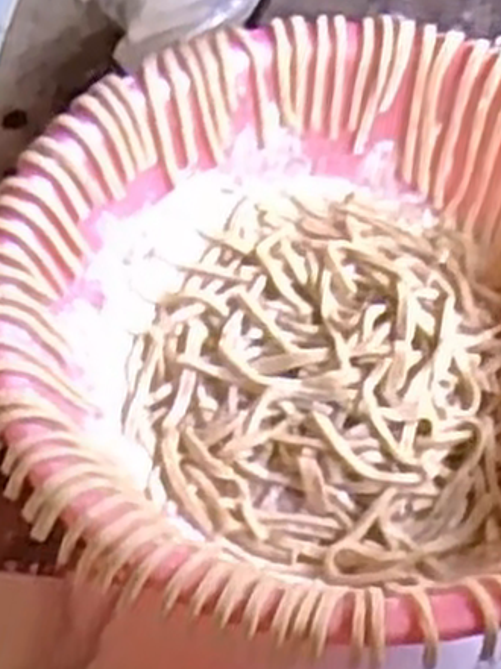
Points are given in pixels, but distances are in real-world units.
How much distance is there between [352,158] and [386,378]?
0.18 m

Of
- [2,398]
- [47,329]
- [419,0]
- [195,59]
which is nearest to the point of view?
[2,398]

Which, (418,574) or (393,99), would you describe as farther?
(393,99)

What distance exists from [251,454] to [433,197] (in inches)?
9.29

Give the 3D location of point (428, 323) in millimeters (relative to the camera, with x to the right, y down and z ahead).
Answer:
(114, -7, 763)

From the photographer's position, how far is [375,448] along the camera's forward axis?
2.358 ft

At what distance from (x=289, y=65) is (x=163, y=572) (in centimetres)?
36.7

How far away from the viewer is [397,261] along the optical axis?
0.81 meters

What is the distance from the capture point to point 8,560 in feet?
2.31

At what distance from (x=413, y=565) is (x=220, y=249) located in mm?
260

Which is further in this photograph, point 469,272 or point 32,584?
point 469,272

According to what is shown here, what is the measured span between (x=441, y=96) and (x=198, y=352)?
23.9 cm

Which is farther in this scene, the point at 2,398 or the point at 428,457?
the point at 428,457

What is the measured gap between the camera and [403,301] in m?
0.78

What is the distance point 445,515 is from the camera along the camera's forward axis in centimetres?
70.5

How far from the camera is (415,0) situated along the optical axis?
1012mm

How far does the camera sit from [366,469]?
71.4cm

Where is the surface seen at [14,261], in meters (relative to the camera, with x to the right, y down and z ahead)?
(-0.130, -0.040, 0.680)

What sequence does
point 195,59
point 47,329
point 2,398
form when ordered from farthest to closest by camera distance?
point 195,59 → point 47,329 → point 2,398

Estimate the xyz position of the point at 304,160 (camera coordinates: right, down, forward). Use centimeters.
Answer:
(3.8, -12.1, 83.6)

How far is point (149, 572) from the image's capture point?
1.885 ft

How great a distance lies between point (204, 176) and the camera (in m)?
0.82

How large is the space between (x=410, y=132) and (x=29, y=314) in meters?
0.30
